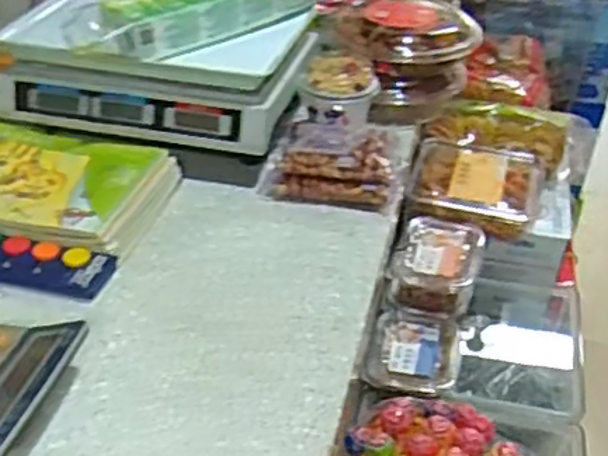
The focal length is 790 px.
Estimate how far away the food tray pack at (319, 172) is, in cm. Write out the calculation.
Edge pixels: (267, 159), (400, 174)
Physical size ≈ 15.3 cm
Size in the image = √((400 − 267)² + (174 − 159)²) = 134 px
Distance = focal length × physical size / size in the image = 790 × 15.3 / 134 = 90.2 cm
